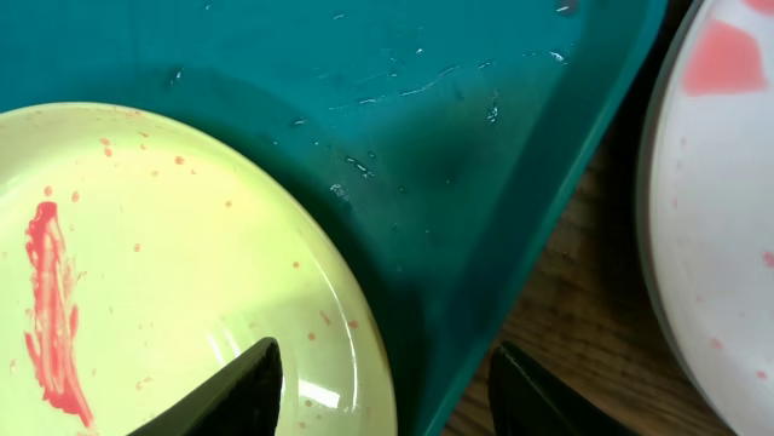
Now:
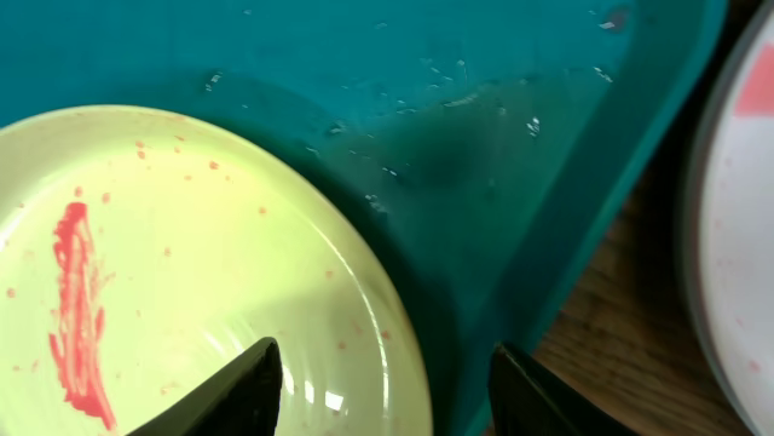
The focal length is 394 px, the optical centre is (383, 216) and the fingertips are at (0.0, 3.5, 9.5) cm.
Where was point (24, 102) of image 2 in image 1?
out of view
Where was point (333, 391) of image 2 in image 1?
[304, 379]
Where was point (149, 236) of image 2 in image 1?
[120, 234]
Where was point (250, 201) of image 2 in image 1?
[217, 195]
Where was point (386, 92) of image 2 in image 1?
[346, 83]
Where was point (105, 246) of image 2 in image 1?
[76, 244]
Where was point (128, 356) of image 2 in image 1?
[101, 353]
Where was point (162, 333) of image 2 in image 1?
[133, 329]
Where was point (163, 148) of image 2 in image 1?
[129, 145]
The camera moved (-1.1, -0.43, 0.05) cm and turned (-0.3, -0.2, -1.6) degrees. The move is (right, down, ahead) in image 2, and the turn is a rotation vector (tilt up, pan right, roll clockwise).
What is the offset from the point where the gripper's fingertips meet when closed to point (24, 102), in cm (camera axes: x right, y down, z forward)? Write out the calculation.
Match in image 1: out of view, so can't triangulate
Depth by eye ~ 13.8 cm
Right of the camera = (x - centre x) * depth / focal length = (24 - 383) * 13.8 / 394 = -12.6 cm
Down from the camera = (y - centre y) * depth / focal length = (102 - 216) * 13.8 / 394 = -4.0 cm
Offset = (right, down, depth) - fingertips = (-12.6, -4.0, 13.8) - (0.0, 3.5, 9.5) = (-12.6, -7.5, 4.3) cm
Would the fingertips close on that exact spot? no
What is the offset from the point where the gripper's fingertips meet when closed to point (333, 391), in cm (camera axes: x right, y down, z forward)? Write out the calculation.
Match in image 1: (304, 379)
Lens distortion: small
Corrected for the turn = (304, 379) rotated by (0.3, 0.2, 1.6) degrees = (301, 374)
Parallax in x = 301 - 333 = -32 px
Pixels from centre = 301 - 383 = -82 px
Depth = (focal length * move right - pixels from centre * move ahead) / parallax = (394 * (-1.1) - (-82) * 0.05) / (-32) = (-433.4 - (-4.1)) / (-32) = -429.3 / (-32) = 13.4 cm
Right of the camera = (x - centre x) * depth / focal length = (333 - 383) * 13.4 / 394 = -1.7 cm
Down from the camera = (y - centre y) * depth / focal length = (391 - 216) * 13.4 / 394 = 6.0 cm
Offset = (right, down, depth) - fingertips = (-1.7, 6.0, 13.4) - (0.0, 3.5, 9.5) = (-1.7, 2.5, 3.9) cm
Would the fingertips close on that exact spot? no
